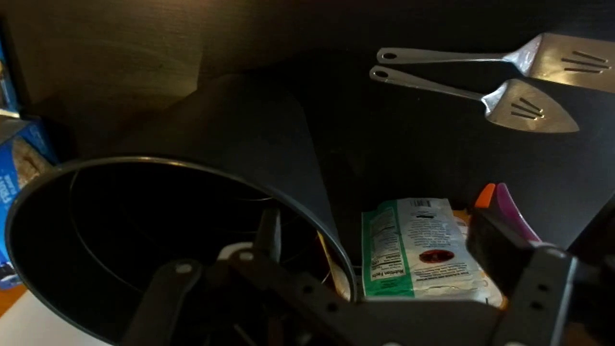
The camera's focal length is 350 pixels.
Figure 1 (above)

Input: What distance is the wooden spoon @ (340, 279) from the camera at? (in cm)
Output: 27.3
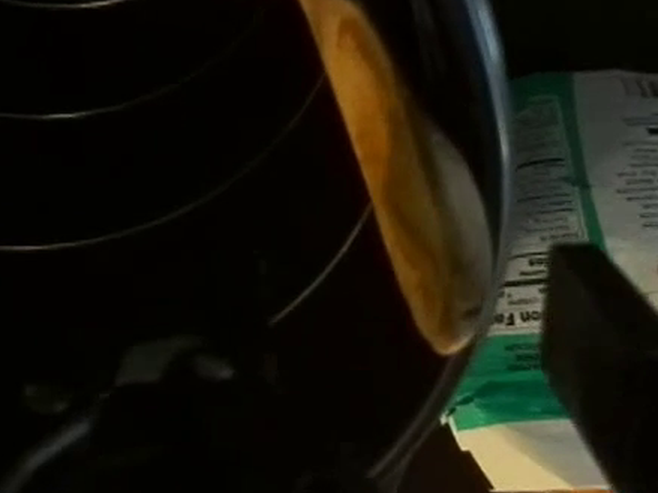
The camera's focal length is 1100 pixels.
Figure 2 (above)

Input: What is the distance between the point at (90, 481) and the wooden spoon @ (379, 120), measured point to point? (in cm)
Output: 8.9
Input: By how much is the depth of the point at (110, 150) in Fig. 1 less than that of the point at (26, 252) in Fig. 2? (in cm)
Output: 13.3
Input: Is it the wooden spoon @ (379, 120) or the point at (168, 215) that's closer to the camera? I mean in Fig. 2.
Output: wooden spoon @ (379, 120)
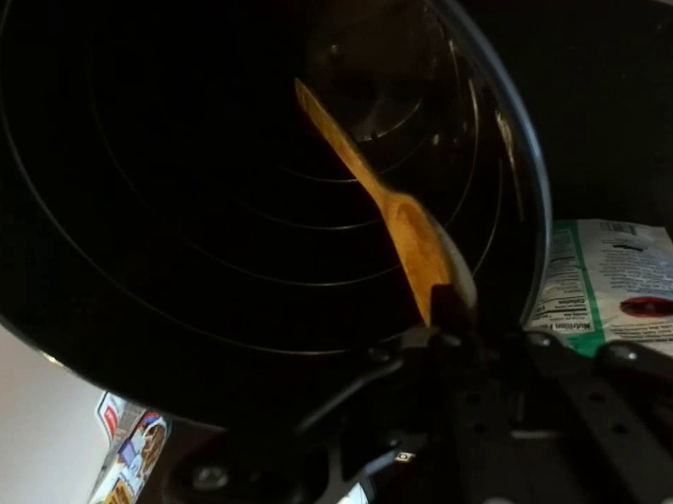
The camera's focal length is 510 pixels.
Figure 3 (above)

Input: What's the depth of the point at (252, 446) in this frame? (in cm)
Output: 9.2
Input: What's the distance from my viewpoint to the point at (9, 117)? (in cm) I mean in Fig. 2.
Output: 37.6
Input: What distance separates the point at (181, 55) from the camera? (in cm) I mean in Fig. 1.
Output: 45.2
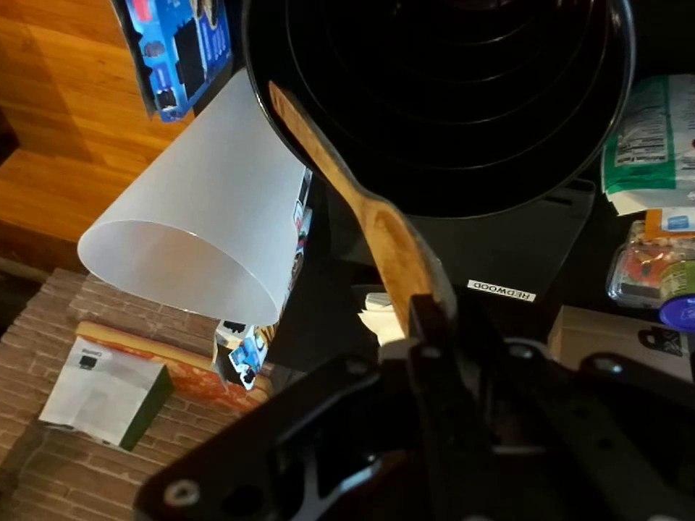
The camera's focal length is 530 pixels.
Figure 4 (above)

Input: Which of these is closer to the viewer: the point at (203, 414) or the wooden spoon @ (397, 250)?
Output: wooden spoon @ (397, 250)
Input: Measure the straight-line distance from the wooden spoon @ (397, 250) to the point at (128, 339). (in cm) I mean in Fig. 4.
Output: 312.7
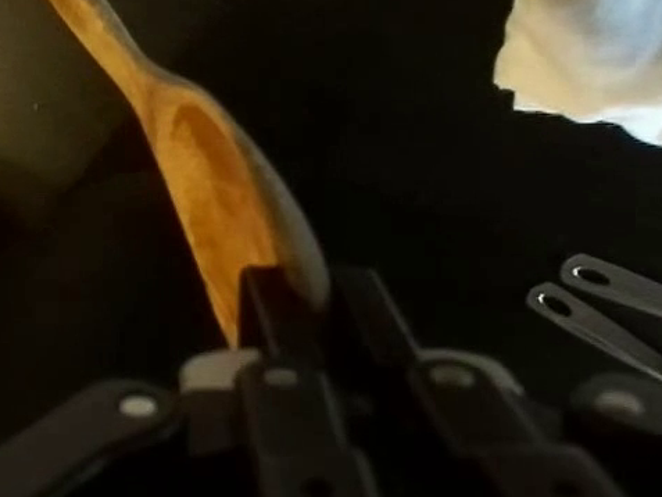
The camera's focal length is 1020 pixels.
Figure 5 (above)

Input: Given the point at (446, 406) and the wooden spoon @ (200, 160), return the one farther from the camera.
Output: wooden spoon @ (200, 160)
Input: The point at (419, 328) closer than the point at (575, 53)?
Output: No.
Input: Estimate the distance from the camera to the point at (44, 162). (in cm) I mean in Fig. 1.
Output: 52.4
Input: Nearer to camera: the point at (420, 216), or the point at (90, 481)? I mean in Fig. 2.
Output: point at (90, 481)
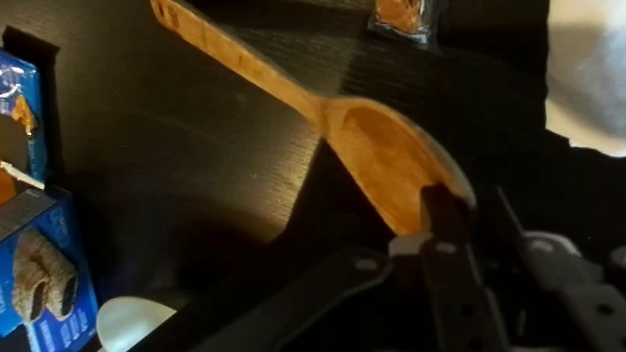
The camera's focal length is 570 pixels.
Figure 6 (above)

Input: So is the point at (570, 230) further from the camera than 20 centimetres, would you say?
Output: Yes.
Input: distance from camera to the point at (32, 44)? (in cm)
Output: 47.8
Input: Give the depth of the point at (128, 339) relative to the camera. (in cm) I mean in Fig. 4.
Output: 301.6
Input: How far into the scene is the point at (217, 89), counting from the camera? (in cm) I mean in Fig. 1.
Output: 38.0
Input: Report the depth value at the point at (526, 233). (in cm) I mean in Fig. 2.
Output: 41.3
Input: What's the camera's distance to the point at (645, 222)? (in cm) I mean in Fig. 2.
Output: 40.8
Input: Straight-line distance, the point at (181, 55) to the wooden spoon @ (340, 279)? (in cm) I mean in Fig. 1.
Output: 35.0
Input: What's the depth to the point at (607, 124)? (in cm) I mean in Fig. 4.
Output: 37.6
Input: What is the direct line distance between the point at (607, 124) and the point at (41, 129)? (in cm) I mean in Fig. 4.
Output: 240.8
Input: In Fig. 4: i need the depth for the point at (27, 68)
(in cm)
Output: 195.5
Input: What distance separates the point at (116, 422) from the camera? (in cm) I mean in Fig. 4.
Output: 285.8
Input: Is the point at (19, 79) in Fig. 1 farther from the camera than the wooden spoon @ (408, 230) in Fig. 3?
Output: Yes.
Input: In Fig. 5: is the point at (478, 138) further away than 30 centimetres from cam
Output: Yes.
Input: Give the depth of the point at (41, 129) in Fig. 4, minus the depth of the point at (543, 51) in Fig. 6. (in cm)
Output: 194.7
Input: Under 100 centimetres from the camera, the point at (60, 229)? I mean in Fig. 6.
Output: Yes.
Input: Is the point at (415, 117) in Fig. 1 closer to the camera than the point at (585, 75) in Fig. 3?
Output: No.
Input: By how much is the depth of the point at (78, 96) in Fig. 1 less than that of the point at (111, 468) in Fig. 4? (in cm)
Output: 249.5
